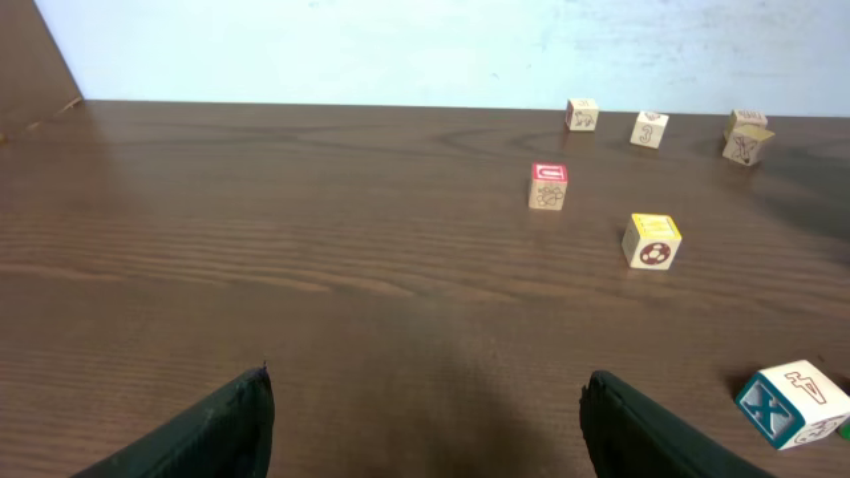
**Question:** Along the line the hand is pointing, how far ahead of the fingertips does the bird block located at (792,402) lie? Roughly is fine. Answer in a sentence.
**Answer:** The forward offset of the bird block located at (792,402) from the gripper's fingertips along the approach axis is 8 cm.

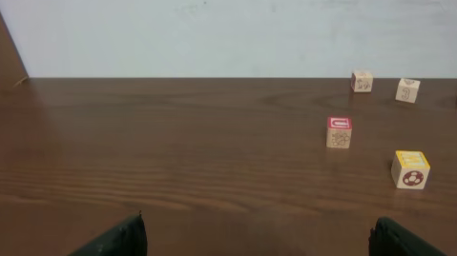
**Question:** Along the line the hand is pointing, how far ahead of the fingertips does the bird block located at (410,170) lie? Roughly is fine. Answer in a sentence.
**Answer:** The forward offset of the bird block located at (410,170) from the gripper's fingertips along the approach axis is 20 cm.

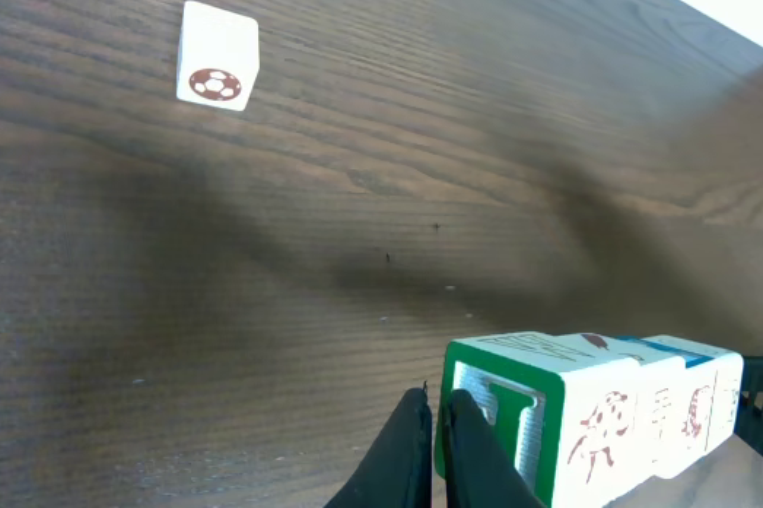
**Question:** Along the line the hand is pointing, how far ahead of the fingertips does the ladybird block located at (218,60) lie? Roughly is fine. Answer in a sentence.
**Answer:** The forward offset of the ladybird block located at (218,60) from the gripper's fingertips along the approach axis is 14 cm.

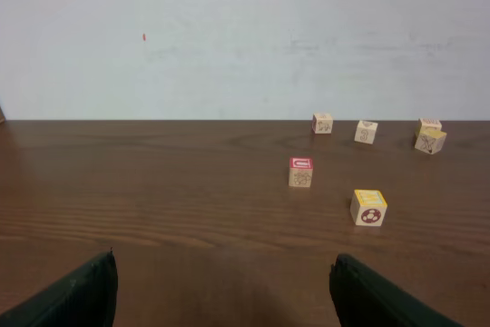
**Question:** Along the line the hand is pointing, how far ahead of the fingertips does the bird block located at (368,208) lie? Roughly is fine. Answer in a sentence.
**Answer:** The forward offset of the bird block located at (368,208) from the gripper's fingertips along the approach axis is 20 cm.

